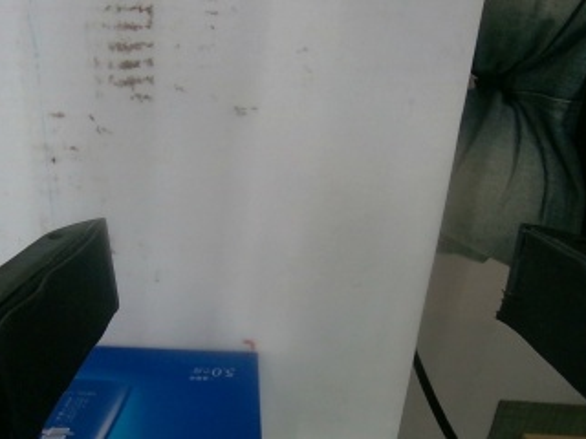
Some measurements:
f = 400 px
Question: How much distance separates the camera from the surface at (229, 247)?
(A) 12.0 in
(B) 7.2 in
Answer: A

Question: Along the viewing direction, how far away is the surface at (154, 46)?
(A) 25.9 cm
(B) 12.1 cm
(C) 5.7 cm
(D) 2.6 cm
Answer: A

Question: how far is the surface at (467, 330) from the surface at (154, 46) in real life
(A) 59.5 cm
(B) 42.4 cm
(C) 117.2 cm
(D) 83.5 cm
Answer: C

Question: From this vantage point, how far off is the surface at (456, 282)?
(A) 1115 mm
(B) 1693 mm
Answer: A

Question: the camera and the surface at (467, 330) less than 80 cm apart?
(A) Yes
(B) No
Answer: B

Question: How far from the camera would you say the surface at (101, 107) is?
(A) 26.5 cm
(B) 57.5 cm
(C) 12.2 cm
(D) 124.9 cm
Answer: A

